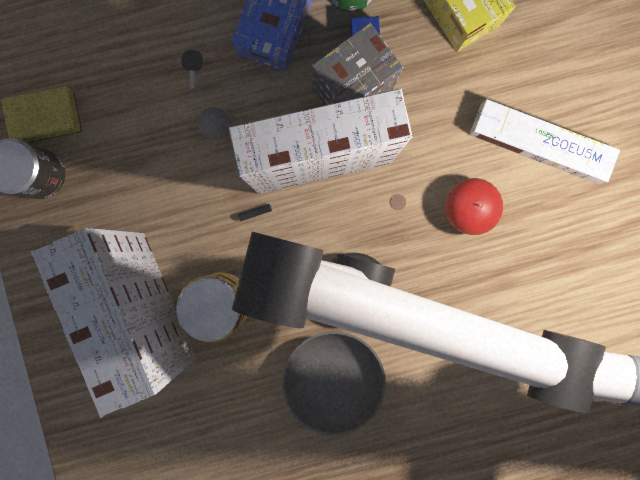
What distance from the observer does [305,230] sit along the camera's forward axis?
3.866ft

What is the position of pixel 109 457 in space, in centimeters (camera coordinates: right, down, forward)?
(-27.6, 28.5, 117.5)

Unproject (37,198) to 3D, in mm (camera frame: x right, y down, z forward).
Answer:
(-365, -54, 1159)

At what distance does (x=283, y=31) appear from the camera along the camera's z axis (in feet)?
3.647

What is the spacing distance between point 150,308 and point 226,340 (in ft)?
0.584

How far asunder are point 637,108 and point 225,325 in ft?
2.006

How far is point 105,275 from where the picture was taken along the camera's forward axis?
2.893ft

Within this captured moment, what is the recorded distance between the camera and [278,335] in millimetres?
1177

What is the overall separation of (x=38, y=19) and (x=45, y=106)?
0.419 feet

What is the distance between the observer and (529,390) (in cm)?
100.3

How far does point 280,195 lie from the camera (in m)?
1.179

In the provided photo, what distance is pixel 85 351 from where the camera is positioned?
34.66 inches

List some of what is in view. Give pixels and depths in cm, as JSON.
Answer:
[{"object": "box", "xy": [114, 314], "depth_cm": 88.1}]

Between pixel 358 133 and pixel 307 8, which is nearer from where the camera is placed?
pixel 358 133

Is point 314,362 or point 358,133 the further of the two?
point 314,362

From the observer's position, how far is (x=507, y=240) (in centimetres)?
117.8

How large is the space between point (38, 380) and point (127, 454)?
152 millimetres
